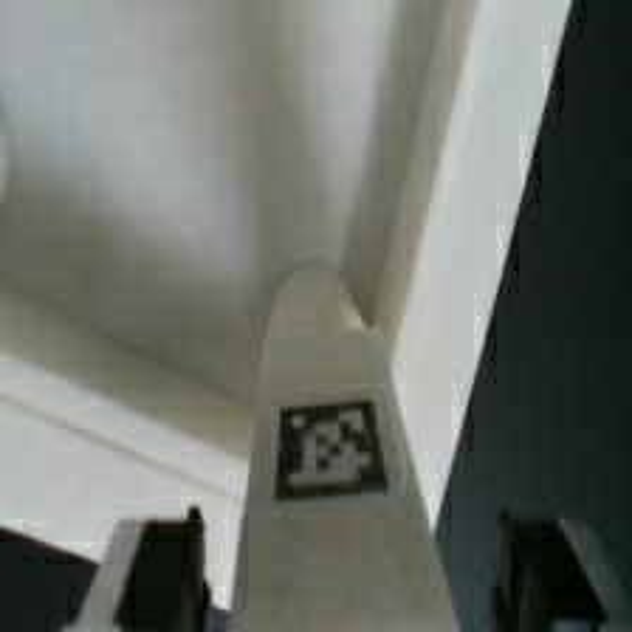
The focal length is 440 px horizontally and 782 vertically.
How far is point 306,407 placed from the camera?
0.09 meters

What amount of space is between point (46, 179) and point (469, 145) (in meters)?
0.12

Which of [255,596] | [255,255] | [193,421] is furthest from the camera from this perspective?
[255,255]

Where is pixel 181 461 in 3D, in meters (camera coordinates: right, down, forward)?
(-0.037, 0.022, 0.119)

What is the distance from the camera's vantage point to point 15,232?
13.4 cm

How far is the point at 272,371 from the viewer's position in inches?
3.97

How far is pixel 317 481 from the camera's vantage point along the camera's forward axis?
77mm

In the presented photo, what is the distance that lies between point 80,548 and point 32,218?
59mm

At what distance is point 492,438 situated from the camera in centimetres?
17.4

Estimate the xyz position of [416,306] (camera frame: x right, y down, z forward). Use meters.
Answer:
(0.028, -0.001, 0.131)

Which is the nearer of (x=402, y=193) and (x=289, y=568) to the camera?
(x=289, y=568)

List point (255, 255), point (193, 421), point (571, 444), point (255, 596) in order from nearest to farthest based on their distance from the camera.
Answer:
point (255, 596) → point (193, 421) → point (255, 255) → point (571, 444)

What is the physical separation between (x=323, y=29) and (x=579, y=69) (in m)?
0.09

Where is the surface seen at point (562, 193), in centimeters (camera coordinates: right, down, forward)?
(8.8, -2.4, 16.3)

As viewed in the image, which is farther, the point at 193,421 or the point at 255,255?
the point at 255,255

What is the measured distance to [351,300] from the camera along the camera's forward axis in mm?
144

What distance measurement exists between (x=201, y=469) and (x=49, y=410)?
3.8 centimetres

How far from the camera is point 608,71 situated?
0.520ft

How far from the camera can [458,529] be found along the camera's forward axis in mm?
177

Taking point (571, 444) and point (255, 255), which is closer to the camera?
point (255, 255)

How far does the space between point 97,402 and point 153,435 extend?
14 millimetres

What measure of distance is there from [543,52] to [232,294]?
10.2cm

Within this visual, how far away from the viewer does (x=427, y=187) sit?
0.431ft
